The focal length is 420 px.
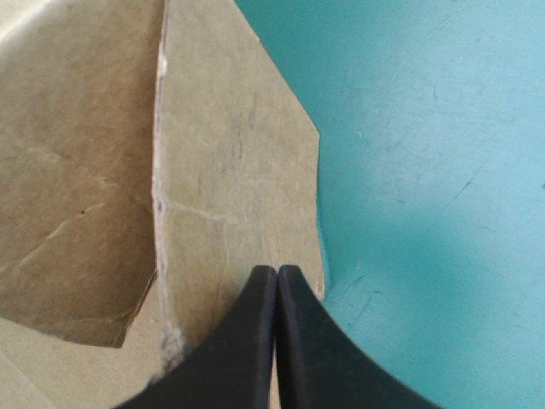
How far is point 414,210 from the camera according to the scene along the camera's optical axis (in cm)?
24.9

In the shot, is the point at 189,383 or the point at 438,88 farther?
the point at 438,88

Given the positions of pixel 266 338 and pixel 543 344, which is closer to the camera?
pixel 266 338

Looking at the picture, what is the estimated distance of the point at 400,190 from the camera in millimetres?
252

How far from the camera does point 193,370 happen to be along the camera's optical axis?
0.07 metres

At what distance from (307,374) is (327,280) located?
0.20 meters

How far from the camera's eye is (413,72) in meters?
0.25

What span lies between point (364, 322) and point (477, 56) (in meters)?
0.17

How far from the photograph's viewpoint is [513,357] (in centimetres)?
22.8

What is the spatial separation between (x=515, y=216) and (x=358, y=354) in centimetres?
19.6

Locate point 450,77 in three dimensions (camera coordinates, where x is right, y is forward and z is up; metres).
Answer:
(0.104, 0.246, 0.062)

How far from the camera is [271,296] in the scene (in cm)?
9.8

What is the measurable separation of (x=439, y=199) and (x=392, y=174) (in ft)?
0.10

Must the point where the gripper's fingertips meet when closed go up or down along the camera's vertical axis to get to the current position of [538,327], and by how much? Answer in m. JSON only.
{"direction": "down", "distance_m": 0.044}

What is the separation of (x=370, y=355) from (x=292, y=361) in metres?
0.20

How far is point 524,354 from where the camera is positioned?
0.742 ft

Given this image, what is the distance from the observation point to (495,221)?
23.5cm

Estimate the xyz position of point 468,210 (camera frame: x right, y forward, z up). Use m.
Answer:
(0.111, 0.240, -0.014)

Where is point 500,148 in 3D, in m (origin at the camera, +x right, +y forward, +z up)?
(0.127, 0.236, 0.020)

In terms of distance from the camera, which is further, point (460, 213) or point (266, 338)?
point (460, 213)

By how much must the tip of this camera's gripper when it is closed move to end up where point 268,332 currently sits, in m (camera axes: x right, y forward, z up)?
(-0.002, -0.037, 0.002)

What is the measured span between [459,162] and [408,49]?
0.243 feet

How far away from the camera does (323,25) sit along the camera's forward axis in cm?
27.3

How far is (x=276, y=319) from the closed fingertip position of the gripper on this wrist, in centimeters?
2.1

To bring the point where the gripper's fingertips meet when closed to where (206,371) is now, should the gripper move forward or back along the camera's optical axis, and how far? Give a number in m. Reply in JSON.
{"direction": "back", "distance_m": 0.053}
